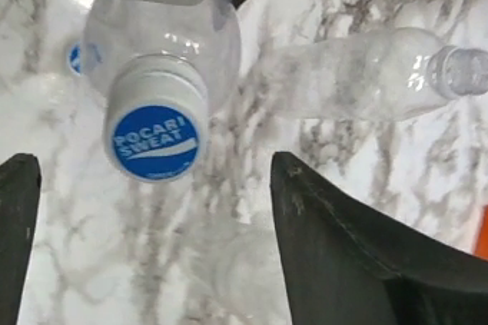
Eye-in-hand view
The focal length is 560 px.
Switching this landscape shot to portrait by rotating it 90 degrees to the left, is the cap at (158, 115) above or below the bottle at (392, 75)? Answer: Below
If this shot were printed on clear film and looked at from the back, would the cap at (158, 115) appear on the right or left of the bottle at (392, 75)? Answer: Right
